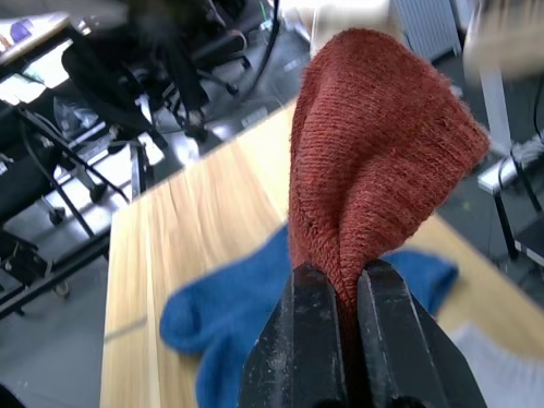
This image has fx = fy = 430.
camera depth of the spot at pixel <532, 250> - 1069 mm.
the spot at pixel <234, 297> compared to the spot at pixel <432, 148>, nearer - The spot at pixel <432, 148>.
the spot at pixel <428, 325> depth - 68 mm.
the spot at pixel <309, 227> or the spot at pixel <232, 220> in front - The spot at pixel <309, 227>.
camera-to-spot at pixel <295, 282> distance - 82 mm.
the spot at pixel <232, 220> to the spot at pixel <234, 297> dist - 117 mm.
